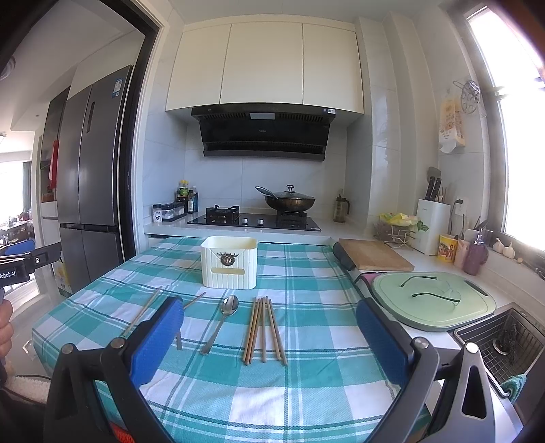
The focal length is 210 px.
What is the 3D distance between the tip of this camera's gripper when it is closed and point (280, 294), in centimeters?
47.0

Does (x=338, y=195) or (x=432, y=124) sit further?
(x=338, y=195)

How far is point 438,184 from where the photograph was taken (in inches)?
27.38

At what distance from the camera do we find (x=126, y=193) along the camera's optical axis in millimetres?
934

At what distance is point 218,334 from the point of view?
1.300 ft

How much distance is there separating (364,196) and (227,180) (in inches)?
39.04

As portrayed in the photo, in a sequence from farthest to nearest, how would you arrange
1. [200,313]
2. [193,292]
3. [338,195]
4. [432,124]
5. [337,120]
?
1. [338,195]
2. [337,120]
3. [432,124]
4. [193,292]
5. [200,313]

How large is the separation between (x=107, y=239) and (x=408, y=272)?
5.000 feet

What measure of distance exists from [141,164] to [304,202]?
953 millimetres

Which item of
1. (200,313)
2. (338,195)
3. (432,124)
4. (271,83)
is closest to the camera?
(200,313)

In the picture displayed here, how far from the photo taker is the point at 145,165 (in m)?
0.988

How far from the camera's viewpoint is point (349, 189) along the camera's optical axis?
4.524 feet

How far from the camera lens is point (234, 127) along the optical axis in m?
1.261

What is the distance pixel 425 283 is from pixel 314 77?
1225 millimetres

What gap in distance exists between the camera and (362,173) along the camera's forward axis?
1134 mm

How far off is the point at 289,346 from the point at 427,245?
31.22 inches

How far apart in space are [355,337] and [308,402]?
0.650 ft

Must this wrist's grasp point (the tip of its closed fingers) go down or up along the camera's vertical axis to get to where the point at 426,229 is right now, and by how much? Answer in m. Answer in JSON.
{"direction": "up", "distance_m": 0.064}

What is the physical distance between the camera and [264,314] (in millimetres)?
475

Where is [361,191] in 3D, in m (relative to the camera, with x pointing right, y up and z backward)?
(0.555, 0.265, -1.151)

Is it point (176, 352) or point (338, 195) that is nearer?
point (176, 352)

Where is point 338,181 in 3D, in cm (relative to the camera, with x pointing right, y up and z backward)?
(52.7, 40.8, -149.4)

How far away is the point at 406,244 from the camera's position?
877mm

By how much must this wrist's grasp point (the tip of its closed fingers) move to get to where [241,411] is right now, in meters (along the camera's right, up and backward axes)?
(-0.040, -0.216, -0.090)

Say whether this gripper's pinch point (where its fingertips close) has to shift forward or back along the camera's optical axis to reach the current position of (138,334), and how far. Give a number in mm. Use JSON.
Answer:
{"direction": "back", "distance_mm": 57}

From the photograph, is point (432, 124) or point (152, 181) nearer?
point (432, 124)

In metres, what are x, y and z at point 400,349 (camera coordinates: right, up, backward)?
(0.054, -0.047, -0.064)
